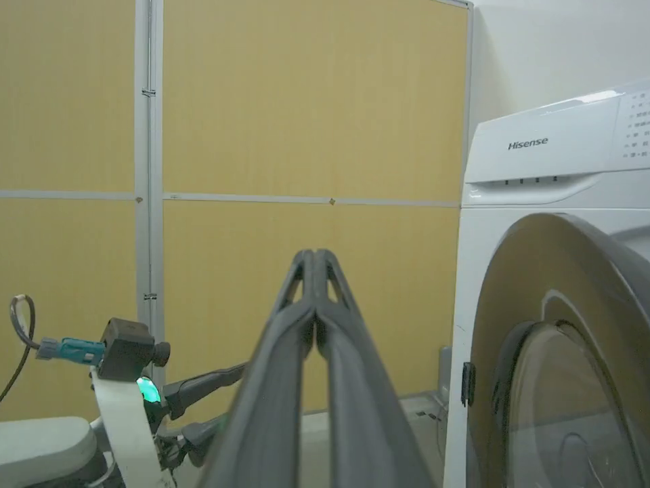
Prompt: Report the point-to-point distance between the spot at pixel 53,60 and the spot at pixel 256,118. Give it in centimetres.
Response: 53.6

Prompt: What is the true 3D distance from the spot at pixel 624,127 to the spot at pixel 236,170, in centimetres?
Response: 83.7

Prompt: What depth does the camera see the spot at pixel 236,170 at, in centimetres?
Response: 95.2

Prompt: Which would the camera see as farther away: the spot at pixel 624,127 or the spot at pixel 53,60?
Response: spot at pixel 53,60

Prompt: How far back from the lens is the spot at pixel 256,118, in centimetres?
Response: 95.3

